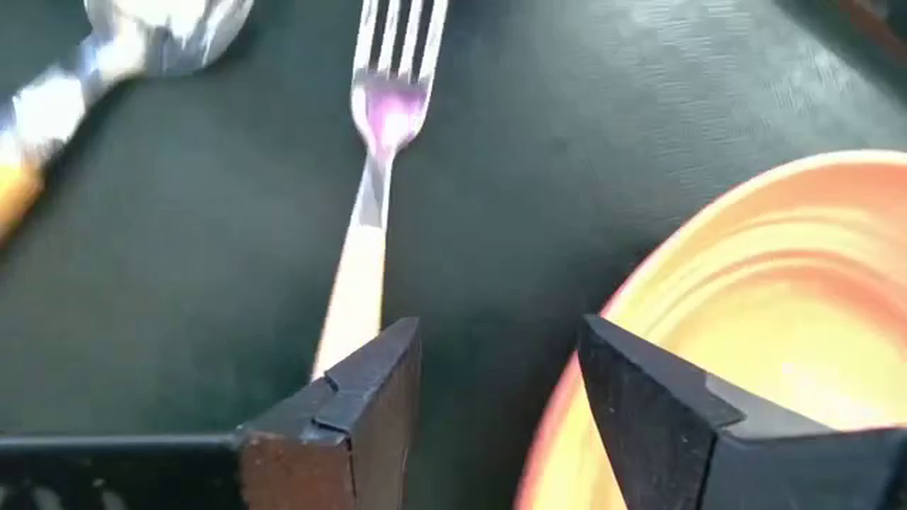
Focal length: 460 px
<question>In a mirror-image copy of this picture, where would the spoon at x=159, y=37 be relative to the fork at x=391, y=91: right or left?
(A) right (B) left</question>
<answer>(A) right</answer>
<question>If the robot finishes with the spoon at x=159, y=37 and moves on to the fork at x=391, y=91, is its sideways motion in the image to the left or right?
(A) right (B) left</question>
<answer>(A) right</answer>
